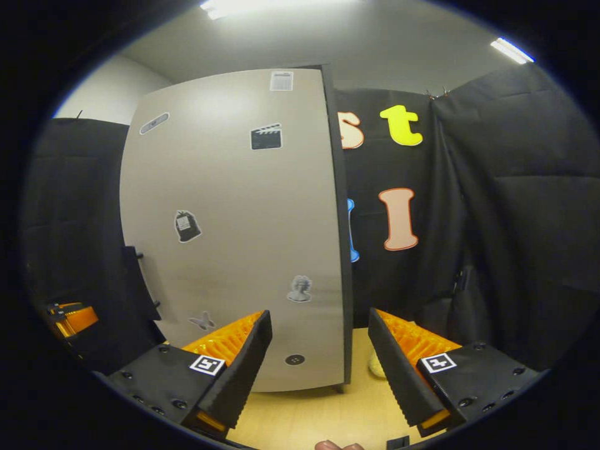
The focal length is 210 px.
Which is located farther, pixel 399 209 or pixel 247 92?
pixel 399 209

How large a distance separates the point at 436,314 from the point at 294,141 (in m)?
1.08

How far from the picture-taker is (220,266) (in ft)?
1.02

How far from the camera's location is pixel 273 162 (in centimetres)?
29.6

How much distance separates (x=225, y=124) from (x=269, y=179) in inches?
5.74

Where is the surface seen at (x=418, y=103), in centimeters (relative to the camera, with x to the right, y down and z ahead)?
(64.3, -79.5, 78.7)

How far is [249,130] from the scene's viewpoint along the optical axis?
291 millimetres

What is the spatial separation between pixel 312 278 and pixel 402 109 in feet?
3.52

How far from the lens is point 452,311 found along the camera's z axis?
698 millimetres

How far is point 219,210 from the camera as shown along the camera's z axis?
300mm

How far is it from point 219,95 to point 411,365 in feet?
1.56

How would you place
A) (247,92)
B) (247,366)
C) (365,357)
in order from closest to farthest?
(247,366) → (247,92) → (365,357)

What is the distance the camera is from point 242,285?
1.034 feet

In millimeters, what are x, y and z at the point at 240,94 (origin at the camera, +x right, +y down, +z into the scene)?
(-119, -277, 289)

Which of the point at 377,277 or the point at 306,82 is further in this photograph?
the point at 377,277

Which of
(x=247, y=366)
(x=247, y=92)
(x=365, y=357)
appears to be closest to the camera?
(x=247, y=366)

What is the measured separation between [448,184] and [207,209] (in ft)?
3.26

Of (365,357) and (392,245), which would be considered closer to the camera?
(365,357)

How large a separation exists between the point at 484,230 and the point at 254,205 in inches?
35.17

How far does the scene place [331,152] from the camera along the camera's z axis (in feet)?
0.97

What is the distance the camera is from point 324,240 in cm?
31.0

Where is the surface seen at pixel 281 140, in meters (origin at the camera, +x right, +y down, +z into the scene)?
(-0.032, -0.152, 0.294)

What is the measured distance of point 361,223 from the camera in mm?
839
